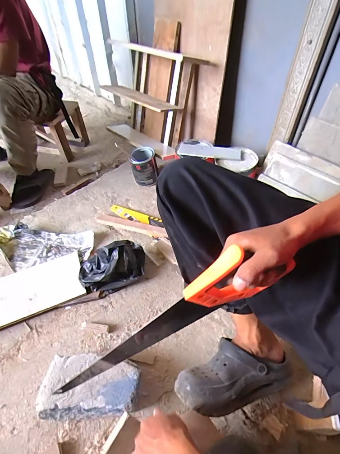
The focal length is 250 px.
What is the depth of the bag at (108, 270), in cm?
77.4
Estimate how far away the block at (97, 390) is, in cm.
57.1
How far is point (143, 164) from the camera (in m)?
1.028
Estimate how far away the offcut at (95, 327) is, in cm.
69.0
